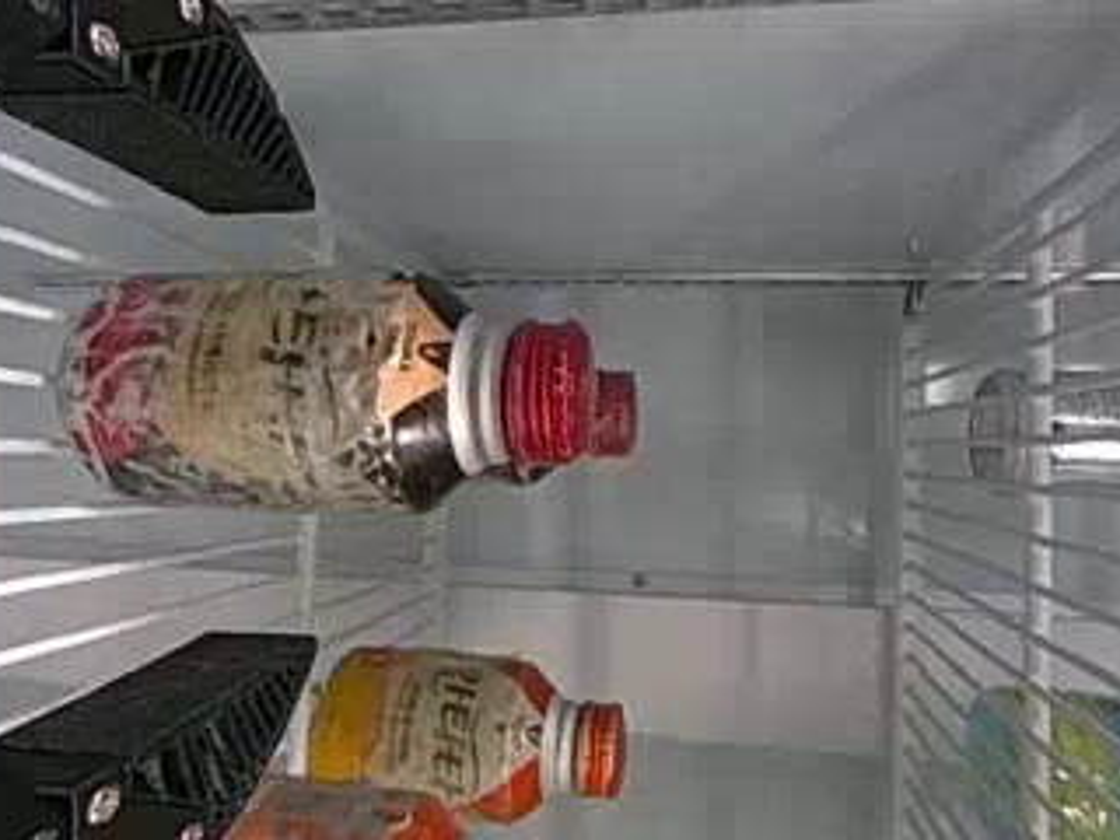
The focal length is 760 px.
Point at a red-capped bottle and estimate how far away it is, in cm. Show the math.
Position in the image: (295, 393)
Edge pixels: (61, 392), (596, 392)
Span in the image = 596 - 61 = 535 px
Actual span: about 13.2 cm
Depth = focal length * actual span / span in the image = 760 * 13.2 / 535 = 18.8 cm
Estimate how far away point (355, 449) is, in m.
0.18
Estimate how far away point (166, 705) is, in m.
0.13
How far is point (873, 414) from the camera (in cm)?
45.5
